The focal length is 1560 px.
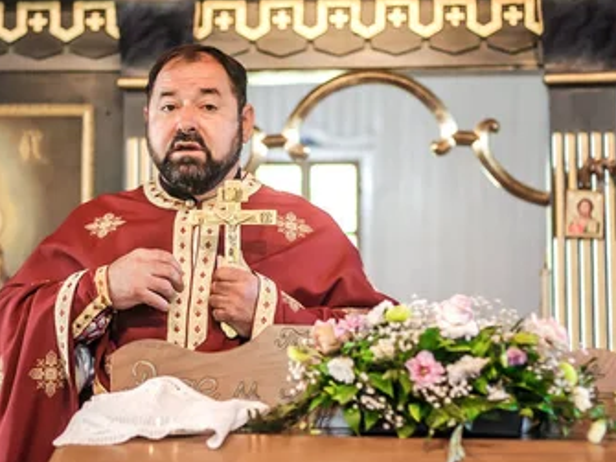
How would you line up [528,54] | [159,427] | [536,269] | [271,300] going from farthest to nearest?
[536,269]
[528,54]
[271,300]
[159,427]

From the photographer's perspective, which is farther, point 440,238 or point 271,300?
point 440,238

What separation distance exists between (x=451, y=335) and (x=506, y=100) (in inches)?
337

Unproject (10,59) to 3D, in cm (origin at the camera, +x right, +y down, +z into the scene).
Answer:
(-143, -82, 746)

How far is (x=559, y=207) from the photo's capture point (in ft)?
24.0

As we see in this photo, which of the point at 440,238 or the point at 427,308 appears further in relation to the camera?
the point at 440,238

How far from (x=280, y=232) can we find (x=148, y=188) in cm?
45

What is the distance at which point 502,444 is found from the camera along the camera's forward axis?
9.52 feet

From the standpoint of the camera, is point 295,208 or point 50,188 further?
point 50,188

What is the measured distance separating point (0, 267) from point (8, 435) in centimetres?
345

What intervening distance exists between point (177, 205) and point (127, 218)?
16 cm

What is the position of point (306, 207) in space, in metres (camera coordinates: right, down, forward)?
(-0.01, -0.07, 4.74)

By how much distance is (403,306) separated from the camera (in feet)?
10.9

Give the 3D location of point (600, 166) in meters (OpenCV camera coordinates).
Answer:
(1.34, -0.30, 7.28)

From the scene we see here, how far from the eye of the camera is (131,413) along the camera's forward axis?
309cm

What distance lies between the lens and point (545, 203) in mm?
7413

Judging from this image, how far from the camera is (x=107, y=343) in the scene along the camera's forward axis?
4.28m

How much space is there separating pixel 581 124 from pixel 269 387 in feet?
13.9

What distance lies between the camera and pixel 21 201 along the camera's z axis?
7480mm

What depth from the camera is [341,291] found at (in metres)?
4.53

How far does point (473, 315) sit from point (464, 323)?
0.10 meters

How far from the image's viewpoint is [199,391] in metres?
3.44

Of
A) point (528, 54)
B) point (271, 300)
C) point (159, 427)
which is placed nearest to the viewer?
point (159, 427)
